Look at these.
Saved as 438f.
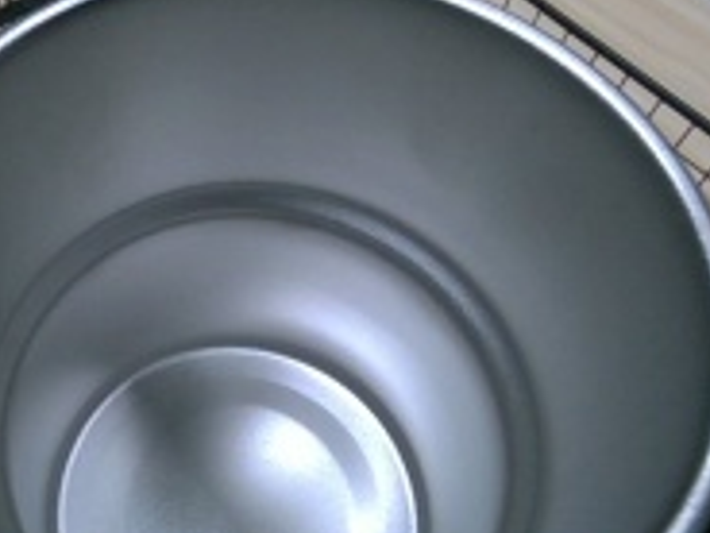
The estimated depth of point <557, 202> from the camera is 0.09 m.
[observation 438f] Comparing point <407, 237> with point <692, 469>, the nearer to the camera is point <692, 469>.
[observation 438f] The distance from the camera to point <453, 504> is 0.11 m.
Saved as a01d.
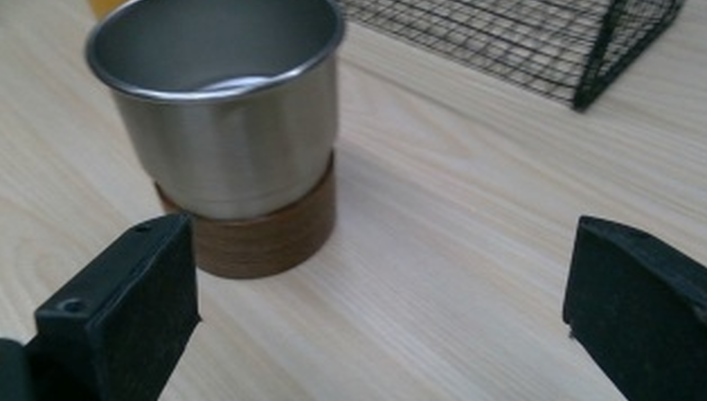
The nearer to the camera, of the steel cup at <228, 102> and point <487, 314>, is the steel cup at <228, 102>.
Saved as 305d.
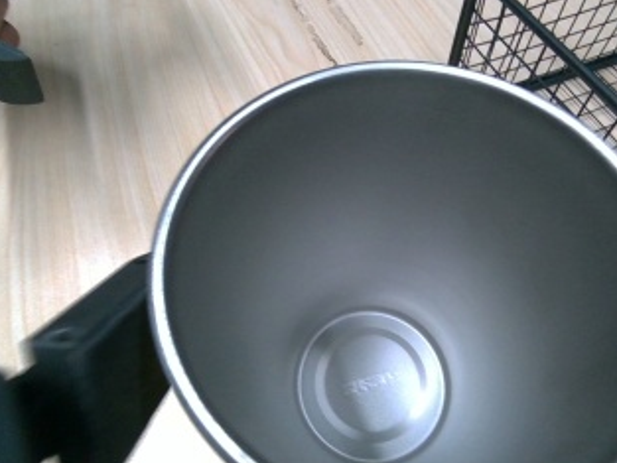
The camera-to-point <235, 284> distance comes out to 0.09 m.
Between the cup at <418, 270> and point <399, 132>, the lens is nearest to point <399, 132>.
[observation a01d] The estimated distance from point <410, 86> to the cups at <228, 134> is 0.16 m.
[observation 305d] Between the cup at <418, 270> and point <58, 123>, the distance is 0.22 m.
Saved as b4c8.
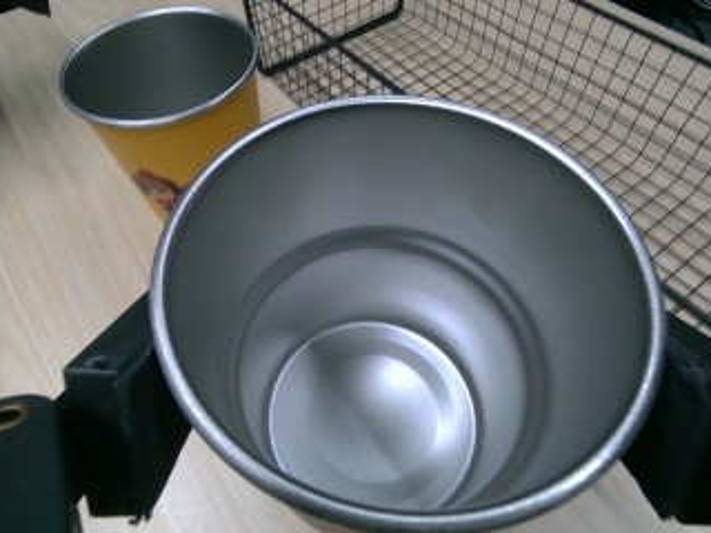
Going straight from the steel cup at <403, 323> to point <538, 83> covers 0.31 m.
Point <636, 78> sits 0.37 m from the camera.
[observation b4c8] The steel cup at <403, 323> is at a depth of 0.13 m.
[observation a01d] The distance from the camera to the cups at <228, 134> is 0.13 m.
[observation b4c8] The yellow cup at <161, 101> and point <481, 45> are 0.26 m apart.
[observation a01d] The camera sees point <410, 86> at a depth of 0.28 m.
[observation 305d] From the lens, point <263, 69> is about 0.26 m away.
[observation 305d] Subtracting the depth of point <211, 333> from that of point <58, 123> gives 0.17 m.
